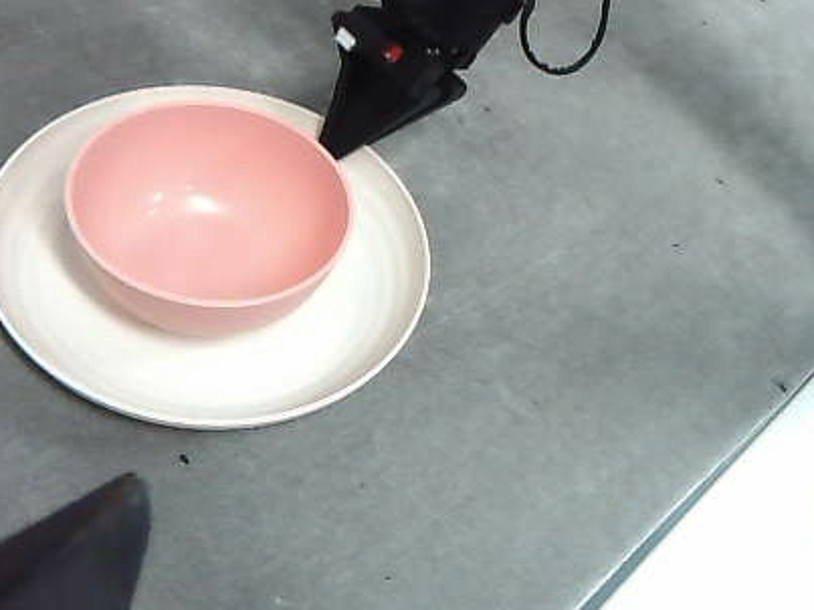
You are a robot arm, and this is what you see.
Operator check: the plate @ (382, 293) left or right of TCP?
Answer:
left
How far is the bowl @ (205, 213) from where the picture was taken?
Answer:
468 millimetres
The bowl @ (205, 213) is on the left or the right of the end effector?
Answer:
left
how far forward must the claw go to be level with the plate @ (382, 293)
Answer:
325 millimetres
